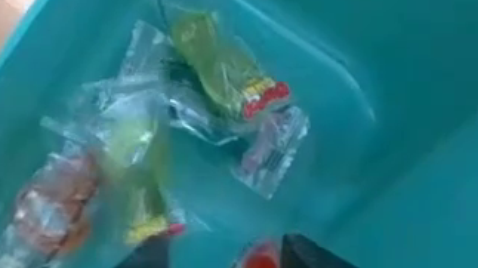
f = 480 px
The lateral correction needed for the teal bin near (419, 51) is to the right.
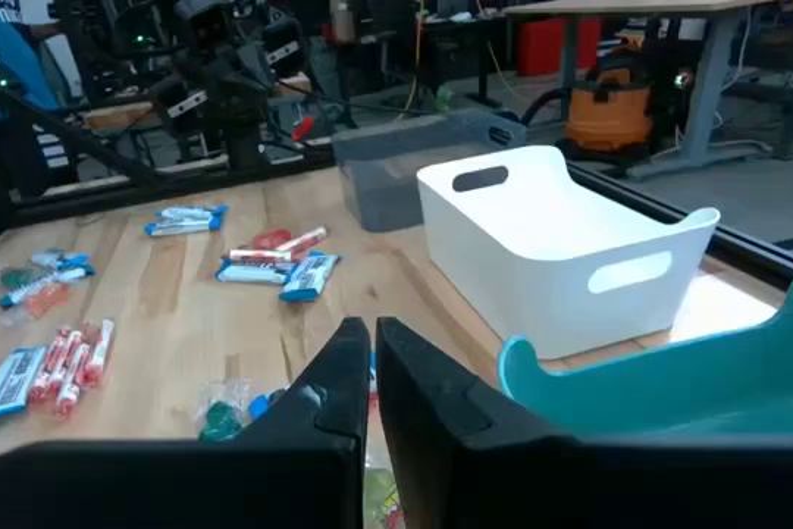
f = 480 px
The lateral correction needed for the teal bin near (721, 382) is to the right.
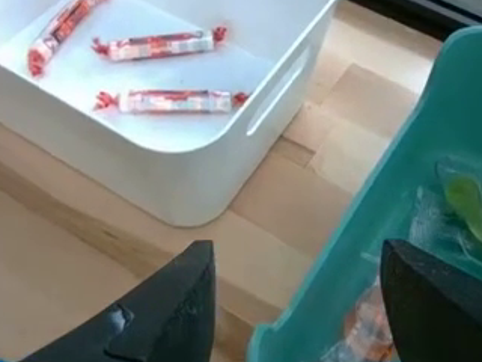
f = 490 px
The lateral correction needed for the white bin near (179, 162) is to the left.
